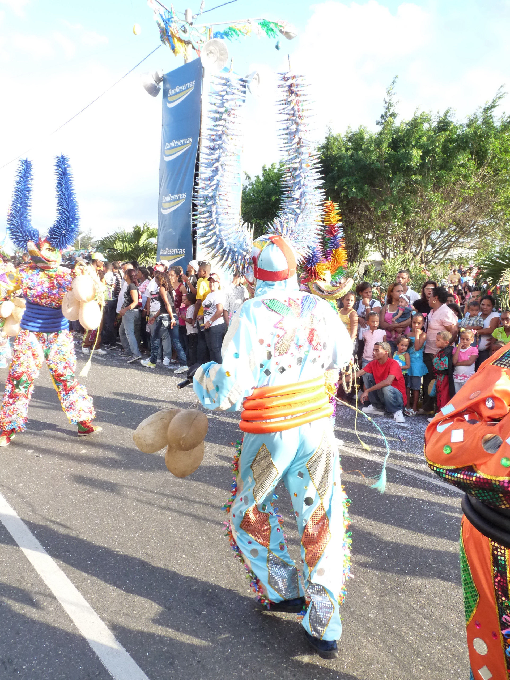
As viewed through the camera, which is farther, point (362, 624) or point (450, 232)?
point (450, 232)

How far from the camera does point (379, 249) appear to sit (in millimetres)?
20266

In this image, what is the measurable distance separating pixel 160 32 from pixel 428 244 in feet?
40.9

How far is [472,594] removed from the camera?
1319mm

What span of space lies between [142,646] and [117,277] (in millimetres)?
9708

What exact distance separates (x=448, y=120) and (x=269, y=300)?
17.6m

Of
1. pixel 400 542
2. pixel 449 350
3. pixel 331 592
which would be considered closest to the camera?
pixel 331 592

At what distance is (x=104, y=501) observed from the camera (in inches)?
139

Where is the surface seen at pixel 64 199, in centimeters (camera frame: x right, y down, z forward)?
(-171, -126, 432)

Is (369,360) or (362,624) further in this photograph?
(369,360)

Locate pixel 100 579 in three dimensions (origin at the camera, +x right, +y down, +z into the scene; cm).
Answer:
(-84, 131, 264)

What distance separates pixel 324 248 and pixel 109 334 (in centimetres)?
810

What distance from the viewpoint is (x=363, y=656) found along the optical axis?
214 centimetres

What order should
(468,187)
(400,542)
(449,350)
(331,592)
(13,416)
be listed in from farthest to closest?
(468,187) → (449,350) → (13,416) → (400,542) → (331,592)

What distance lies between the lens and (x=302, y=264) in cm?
298

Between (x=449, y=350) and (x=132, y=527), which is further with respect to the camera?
(x=449, y=350)

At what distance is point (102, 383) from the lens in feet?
23.4

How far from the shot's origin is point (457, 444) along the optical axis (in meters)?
1.17

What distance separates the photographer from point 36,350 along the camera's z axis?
4488 mm

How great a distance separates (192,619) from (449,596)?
54.0 inches

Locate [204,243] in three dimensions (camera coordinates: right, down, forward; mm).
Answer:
(-245, -472, 2361)

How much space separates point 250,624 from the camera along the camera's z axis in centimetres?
231

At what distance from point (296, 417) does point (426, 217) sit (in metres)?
17.2
